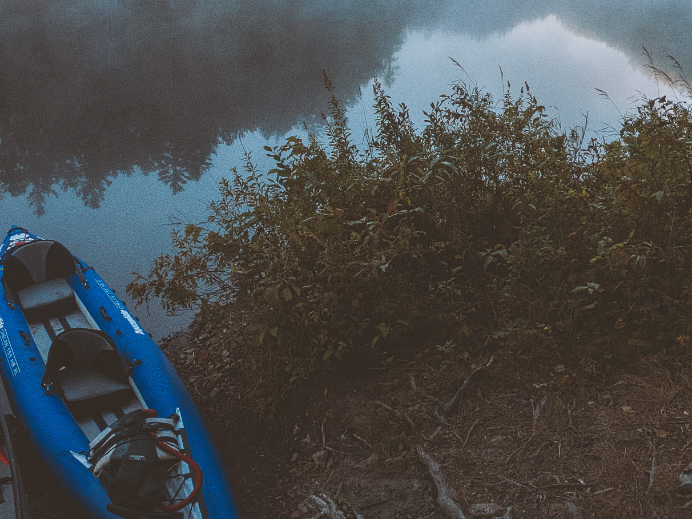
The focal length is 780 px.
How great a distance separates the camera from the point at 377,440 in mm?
5805

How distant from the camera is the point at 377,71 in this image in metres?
23.1

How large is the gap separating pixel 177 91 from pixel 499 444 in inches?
754

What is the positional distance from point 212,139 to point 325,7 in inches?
1186

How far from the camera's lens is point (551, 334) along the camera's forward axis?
229 inches

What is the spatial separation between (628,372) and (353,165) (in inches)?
127

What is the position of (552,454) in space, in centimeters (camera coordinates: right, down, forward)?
(132, 122, 497)

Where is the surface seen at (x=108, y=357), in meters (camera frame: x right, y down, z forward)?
(-2.04, 0.82, 7.21)

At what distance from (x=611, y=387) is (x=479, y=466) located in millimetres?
1079

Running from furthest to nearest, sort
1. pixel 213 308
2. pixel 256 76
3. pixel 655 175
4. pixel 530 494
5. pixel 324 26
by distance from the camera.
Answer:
pixel 324 26 > pixel 256 76 > pixel 213 308 > pixel 655 175 > pixel 530 494

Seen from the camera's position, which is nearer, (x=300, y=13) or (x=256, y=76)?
(x=256, y=76)

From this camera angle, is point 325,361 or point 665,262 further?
point 325,361

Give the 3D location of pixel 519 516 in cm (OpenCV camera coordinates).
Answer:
(100, 144, 454)

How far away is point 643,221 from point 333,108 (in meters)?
3.24

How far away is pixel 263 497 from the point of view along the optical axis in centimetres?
626

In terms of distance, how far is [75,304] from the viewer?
28.3 ft

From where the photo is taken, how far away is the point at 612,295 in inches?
229

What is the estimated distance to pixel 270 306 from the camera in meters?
6.42

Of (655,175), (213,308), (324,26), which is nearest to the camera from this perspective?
(655,175)

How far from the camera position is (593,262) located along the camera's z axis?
18.4 ft

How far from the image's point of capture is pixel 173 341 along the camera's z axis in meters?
9.03

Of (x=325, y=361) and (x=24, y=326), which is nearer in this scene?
(x=325, y=361)

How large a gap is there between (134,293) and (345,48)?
22507mm
